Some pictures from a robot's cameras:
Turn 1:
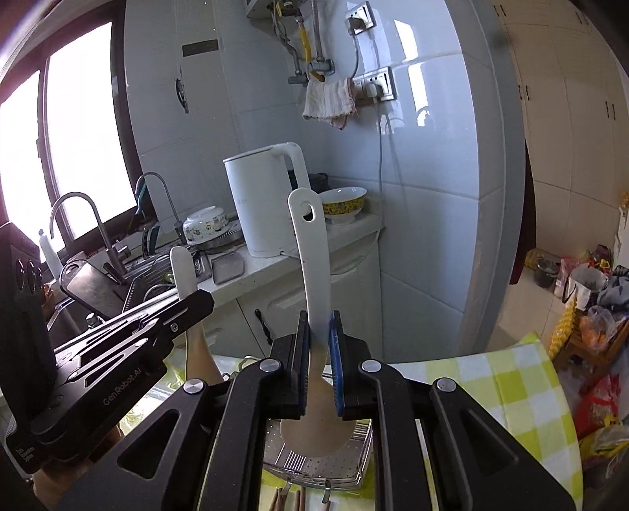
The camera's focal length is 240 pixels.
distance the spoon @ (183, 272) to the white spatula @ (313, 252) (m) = 0.105
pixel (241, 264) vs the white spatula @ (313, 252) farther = pixel (241, 264)
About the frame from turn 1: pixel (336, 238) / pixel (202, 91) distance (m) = 0.733
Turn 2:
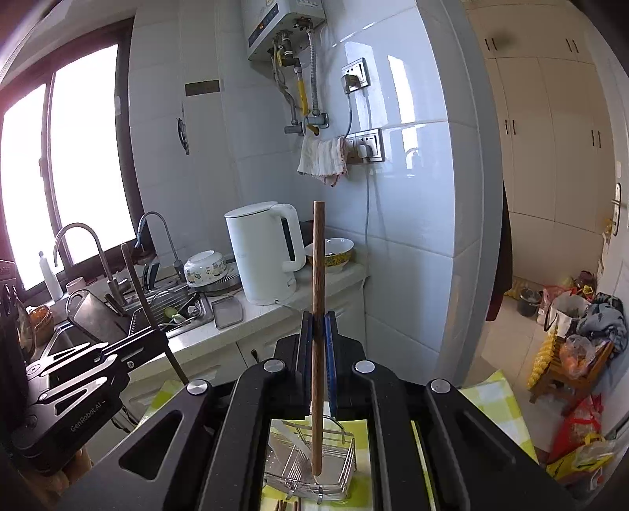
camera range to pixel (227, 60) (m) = 0.689
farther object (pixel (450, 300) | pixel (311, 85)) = pixel (311, 85)
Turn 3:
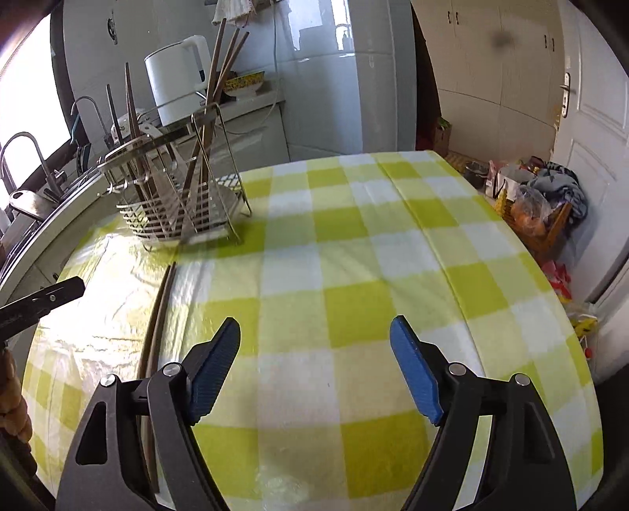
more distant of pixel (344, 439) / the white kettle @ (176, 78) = white kettle @ (176, 78)
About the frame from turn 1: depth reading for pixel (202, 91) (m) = 0.661
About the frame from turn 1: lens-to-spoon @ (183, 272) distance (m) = 0.154
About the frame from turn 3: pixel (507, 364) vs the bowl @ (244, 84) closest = pixel (507, 364)
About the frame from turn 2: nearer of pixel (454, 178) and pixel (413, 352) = pixel (454, 178)
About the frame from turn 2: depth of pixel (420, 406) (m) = 0.063
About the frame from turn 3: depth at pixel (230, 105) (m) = 0.582
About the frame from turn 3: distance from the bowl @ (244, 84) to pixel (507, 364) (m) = 0.810
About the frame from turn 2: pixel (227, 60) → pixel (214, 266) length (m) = 0.834
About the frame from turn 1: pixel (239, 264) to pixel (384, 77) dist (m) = 0.574
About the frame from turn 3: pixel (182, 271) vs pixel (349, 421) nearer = pixel (349, 421)
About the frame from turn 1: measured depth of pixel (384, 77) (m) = 0.436
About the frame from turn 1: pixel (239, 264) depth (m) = 0.567
